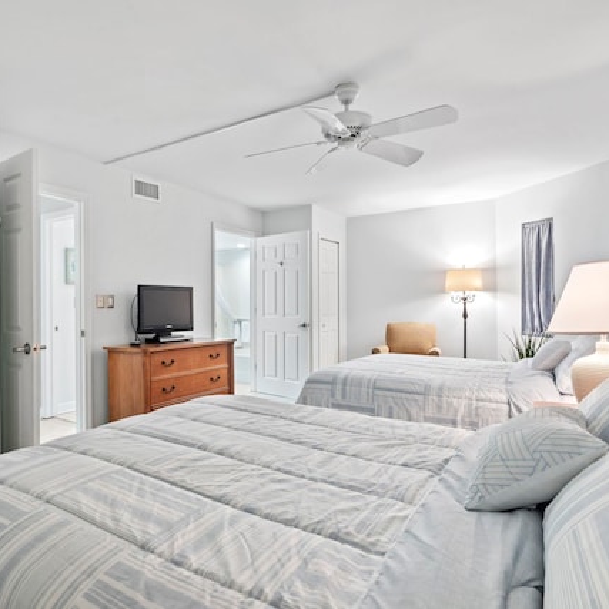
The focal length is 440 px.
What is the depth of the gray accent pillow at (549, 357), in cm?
288.3
